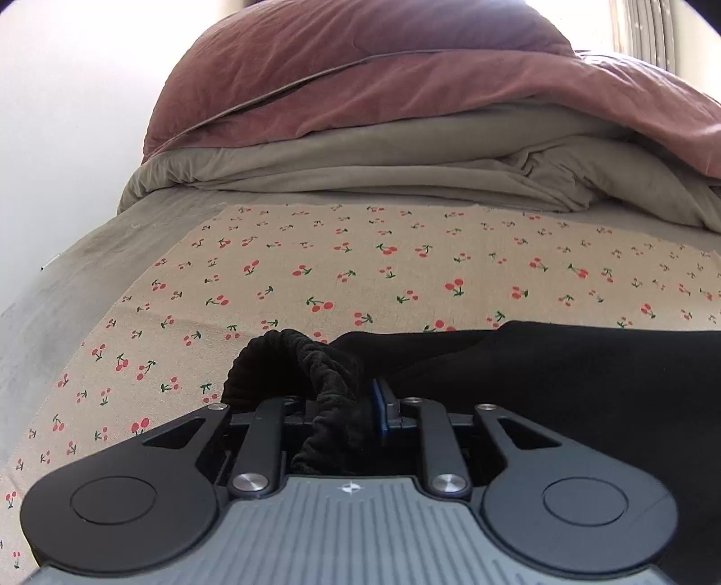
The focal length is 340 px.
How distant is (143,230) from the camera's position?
14.39 inches

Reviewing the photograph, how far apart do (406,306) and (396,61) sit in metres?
0.31

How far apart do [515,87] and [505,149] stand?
0.231 ft

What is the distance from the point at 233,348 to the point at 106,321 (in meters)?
0.14

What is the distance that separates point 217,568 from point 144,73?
59.64 inches

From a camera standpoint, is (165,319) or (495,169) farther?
(495,169)

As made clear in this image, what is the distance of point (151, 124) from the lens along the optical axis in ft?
1.42

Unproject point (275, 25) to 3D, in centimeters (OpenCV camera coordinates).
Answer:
(-10.3, -38.8, 33.1)

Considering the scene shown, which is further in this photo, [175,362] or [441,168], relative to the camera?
[441,168]

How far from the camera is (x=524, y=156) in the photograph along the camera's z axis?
292 mm

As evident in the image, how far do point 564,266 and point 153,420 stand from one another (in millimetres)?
286

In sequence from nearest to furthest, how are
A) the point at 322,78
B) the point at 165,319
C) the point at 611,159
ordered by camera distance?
the point at 165,319 → the point at 611,159 → the point at 322,78

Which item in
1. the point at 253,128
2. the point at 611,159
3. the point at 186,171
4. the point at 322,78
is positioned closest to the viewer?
the point at 611,159

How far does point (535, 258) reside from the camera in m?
0.22

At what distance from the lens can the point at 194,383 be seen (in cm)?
17.0

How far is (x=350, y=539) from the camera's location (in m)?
0.05

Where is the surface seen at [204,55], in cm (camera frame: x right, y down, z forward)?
(-22.8, -39.6, 37.8)

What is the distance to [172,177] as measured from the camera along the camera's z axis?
0.48 meters

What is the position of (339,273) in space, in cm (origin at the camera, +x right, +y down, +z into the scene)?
(-0.7, -2.3, 23.1)

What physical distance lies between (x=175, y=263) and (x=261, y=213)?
0.11 meters

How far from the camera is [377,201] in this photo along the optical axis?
1.064 ft

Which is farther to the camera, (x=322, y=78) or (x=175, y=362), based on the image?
(x=322, y=78)

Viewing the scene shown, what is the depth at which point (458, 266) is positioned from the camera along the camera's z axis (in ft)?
0.72
